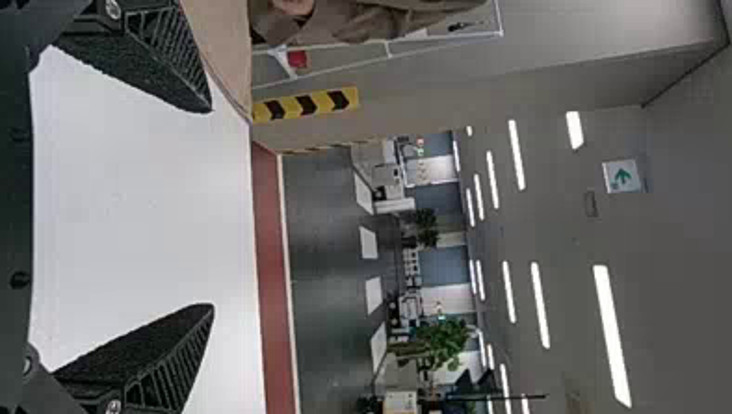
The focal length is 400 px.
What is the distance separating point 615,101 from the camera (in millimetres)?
2649

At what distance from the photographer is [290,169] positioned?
357.2cm

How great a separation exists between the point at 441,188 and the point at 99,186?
995.8 cm

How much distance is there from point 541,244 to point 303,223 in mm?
3684

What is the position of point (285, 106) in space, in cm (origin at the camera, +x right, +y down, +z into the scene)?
(-46.7, -58.0, 233.5)

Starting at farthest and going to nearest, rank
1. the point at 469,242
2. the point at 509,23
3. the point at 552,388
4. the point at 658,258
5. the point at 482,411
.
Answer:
the point at 482,411, the point at 469,242, the point at 552,388, the point at 658,258, the point at 509,23

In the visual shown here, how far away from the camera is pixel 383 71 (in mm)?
2237

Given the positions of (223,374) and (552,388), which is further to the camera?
(552,388)

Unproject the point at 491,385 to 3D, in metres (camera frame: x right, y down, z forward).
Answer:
(1.953, 2.780, 6.235)

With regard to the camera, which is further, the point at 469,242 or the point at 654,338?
the point at 469,242

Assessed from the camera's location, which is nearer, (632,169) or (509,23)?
(509,23)

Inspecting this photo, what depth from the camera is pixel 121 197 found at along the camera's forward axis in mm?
382

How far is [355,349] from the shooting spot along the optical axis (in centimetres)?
531.8

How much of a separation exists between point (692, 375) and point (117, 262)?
3417mm

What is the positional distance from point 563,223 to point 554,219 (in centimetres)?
29.6

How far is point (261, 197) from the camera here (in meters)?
2.83

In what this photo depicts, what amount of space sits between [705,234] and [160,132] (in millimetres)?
2918

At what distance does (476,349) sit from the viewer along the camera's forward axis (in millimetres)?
10081

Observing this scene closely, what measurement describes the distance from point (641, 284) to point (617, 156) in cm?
102.9

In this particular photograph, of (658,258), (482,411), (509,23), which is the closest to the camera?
(509,23)

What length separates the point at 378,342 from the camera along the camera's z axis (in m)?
7.29

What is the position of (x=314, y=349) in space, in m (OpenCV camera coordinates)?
(-0.463, 1.301, 3.666)

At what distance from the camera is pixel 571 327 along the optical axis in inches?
189.47
